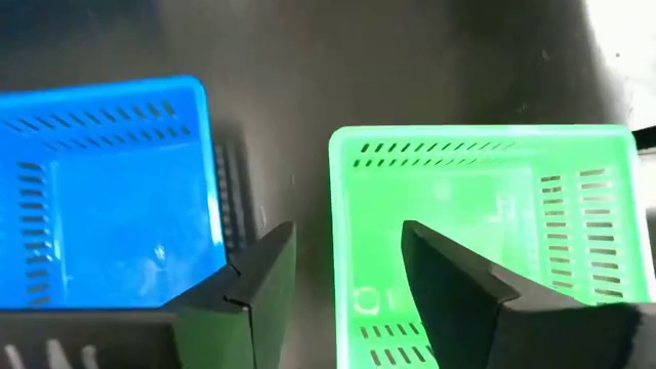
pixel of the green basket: (482, 214)
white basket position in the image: Not in the image
